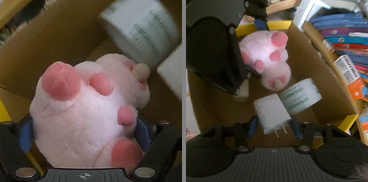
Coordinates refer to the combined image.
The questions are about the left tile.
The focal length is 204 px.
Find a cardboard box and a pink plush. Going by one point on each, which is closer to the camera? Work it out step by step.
Cardboard box: at (58, 29), depth ≈ 19.7 cm
Pink plush: at (88, 110), depth ≈ 11.3 cm
Comparison: 11.3 < 19.7
Closer: pink plush
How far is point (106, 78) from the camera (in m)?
0.125
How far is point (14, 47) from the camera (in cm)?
17.9
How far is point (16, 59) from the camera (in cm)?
18.9
